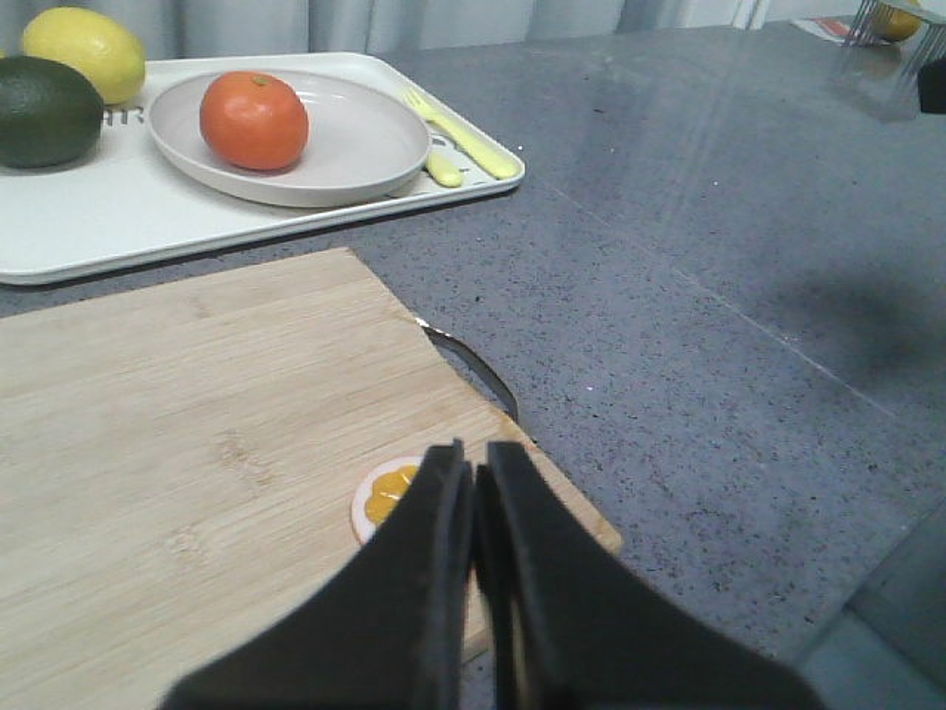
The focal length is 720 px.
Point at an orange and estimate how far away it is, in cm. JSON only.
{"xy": [254, 119], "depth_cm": 47.1}
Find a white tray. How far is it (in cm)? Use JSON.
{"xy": [120, 210], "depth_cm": 44.6}
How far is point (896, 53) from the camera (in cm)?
120.0
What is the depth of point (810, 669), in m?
0.29
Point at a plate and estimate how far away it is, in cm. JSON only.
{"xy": [370, 144], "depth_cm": 58.1}
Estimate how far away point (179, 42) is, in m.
0.67
